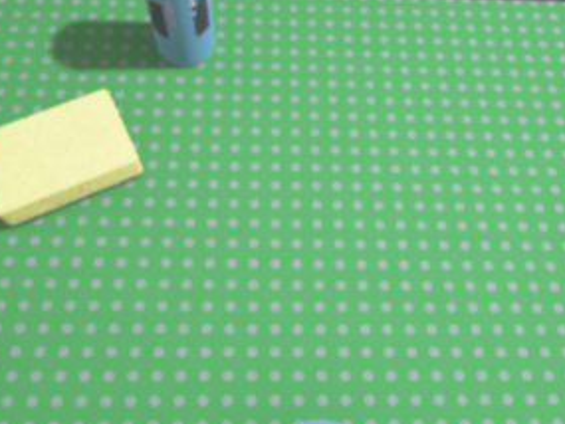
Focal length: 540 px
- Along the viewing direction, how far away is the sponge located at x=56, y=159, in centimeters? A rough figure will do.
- 43 centimeters.
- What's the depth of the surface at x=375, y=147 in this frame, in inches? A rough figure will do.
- 19 inches.
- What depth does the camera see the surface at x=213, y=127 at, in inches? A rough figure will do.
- 19 inches.
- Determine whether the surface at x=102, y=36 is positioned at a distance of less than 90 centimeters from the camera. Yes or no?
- Yes.
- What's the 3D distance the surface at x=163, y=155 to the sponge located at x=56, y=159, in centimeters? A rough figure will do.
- 9 centimeters.
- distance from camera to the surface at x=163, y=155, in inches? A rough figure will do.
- 18 inches.
